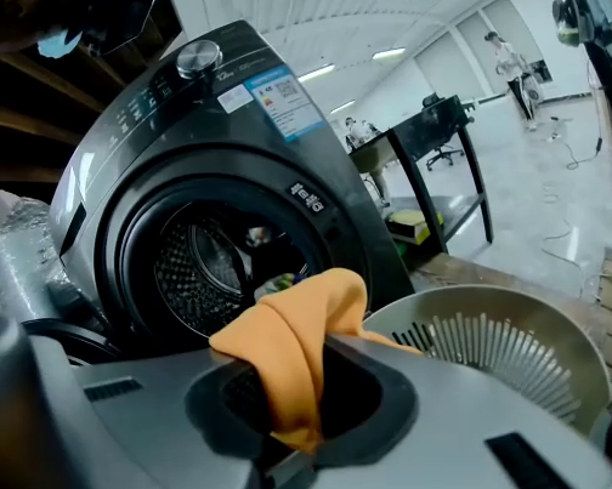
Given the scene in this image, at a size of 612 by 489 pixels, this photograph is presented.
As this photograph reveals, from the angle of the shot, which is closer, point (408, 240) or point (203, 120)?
point (203, 120)

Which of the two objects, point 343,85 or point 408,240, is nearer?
point 408,240

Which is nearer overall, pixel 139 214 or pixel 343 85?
pixel 139 214

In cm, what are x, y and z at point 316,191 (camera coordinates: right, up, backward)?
(1.4, 7.3, -24.4)

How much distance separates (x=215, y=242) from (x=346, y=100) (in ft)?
16.694

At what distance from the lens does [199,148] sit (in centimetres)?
20.2

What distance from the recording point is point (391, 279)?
301mm

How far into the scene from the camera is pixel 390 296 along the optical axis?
1.007 feet

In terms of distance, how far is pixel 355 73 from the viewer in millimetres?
3171

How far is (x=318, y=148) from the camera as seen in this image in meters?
0.228

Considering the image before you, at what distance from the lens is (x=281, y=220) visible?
255mm

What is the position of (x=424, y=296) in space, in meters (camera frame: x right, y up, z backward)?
(0.188, -0.084, -0.256)

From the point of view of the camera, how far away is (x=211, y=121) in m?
0.193

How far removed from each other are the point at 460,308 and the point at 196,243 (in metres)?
0.807

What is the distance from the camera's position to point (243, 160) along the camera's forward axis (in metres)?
0.219

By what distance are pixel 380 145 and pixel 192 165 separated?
743mm

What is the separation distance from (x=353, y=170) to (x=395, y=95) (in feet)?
18.473

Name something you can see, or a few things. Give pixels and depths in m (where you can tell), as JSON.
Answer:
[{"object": "black table", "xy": [430, 134], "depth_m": 0.534}, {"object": "cloth", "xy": [298, 346]}]
